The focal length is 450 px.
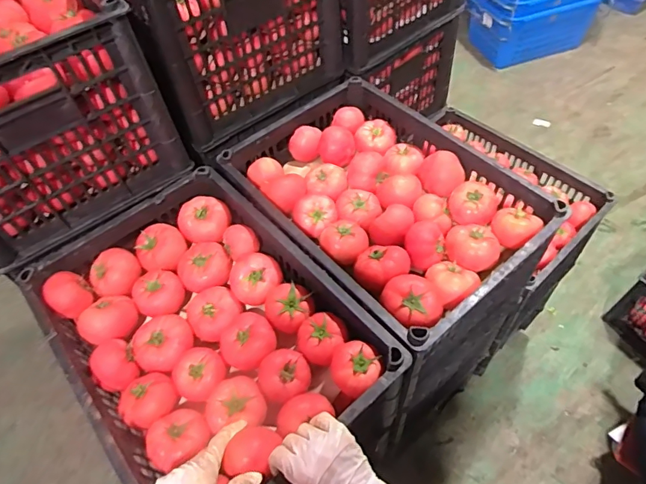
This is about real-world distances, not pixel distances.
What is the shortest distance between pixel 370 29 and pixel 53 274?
82.2cm

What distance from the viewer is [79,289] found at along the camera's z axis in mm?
760

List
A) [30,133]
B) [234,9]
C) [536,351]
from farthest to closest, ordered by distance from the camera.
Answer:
[536,351], [234,9], [30,133]

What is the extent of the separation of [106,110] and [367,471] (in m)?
0.683

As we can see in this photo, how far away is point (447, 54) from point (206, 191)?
0.844 m

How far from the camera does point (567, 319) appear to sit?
5.948 feet

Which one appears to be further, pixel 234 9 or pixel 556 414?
pixel 556 414

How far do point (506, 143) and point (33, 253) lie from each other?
4.181 feet

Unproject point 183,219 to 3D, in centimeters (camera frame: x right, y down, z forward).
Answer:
(-26.5, -4.3, 85.4)

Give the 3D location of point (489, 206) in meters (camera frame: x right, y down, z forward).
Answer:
(0.293, -0.063, 0.793)

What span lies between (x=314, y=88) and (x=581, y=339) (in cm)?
143.8

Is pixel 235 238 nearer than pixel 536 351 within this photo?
Yes

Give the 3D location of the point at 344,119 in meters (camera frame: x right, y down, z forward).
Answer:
(0.050, -0.278, 1.026)

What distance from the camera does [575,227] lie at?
110.6cm

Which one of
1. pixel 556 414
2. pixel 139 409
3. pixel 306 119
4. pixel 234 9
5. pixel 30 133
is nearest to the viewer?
pixel 139 409

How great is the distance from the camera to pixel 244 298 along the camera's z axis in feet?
2.430

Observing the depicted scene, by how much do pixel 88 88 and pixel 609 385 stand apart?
5.888 ft

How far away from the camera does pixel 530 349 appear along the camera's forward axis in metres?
1.725

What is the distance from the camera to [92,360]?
0.670 m

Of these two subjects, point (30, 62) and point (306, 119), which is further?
point (306, 119)

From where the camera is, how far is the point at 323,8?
2.965 ft

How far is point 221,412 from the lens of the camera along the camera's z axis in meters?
0.612

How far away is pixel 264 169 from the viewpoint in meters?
0.937
